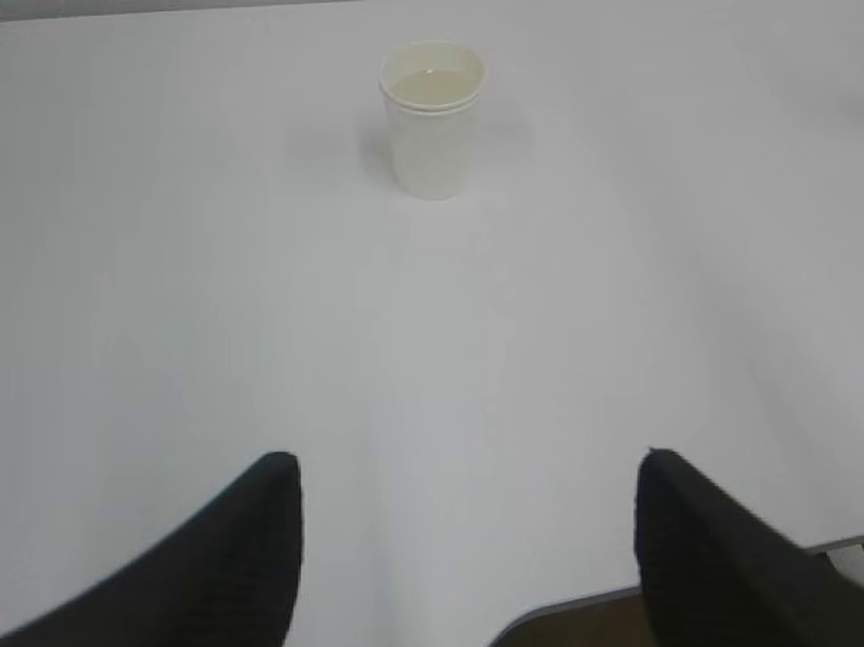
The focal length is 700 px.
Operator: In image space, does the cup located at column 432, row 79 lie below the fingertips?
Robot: No
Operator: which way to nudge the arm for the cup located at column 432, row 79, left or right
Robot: Left
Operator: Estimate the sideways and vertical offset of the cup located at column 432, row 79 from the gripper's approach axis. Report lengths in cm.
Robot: Left: 2.2 centimetres, up: 5.6 centimetres
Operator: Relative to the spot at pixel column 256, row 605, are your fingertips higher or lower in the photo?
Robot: Higher
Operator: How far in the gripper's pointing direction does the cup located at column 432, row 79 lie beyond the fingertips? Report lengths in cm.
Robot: 41.5 centimetres
